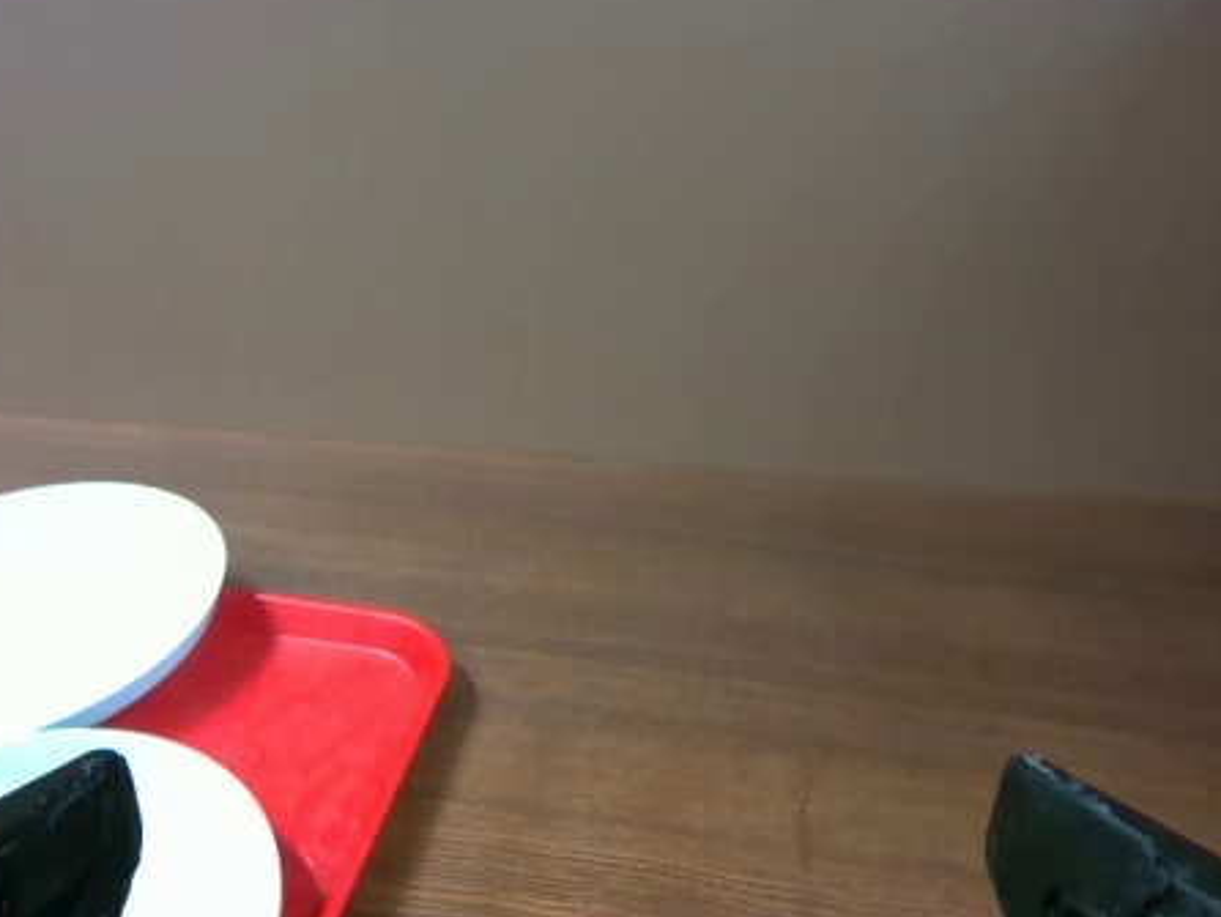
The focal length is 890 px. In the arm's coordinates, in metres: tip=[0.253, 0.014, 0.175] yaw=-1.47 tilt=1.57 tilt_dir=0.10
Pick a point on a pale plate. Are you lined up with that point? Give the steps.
Pale plate: pixel (20, 611)
Spot straight below the gripper: below the picture
Gap right in the picture ≈ -0.255 m
Gap up in the picture ≈ 0.281 m
Picture right, in the arm's axes = (cos(yaw), sin(yaw)) = (cos(-1.47), sin(-1.47)) = (0.101, -0.995)
Picture up, in the arm's axes = (-sin(yaw), cos(yaw)) = (0.995, 0.101)
Move = gap right · picture right + gap up · picture up = -0.255 · (0.101, -0.995) + 0.281 · (0.995, 0.101) = (0.254, 0.282) m
Goal = tip + move = (0.253, 0.014) + (0.254, 0.282) = (0.507, 0.296) m
Length of the move = √(0.254² + 0.282²) = 0.380 m
Lined up (within 0.02 m)? 0.380 ≥ 0.02, so no
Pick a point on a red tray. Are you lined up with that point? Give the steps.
Red tray: pixel (302, 693)
Spot straight below the gripper: below the picture
Gap right in the picture ≈ -0.109 m
Gap up in the picture ≈ 0.238 m
Picture right, in the arm's axes = (cos(yaw), sin(yaw)) = (cos(-1.47), sin(-1.47)) = (0.101, -0.995)
Picture up, in the arm's axes = (-sin(yaw), cos(yaw)) = (0.995, 0.101)
Move = gap right · picture right + gap up · picture up = -0.109 · (0.101, -0.995) + 0.238 · (0.995, 0.101) = (0.226, 0.132) m
Goal = tip + move = (0.253, 0.014) + (0.226, 0.132) = (0.479, 0.146) m
Length of the move = √(0.226² + 0.132²) = 0.262 m
Lined up (within 0.02 m)? 0.262 ≥ 0.02, so no
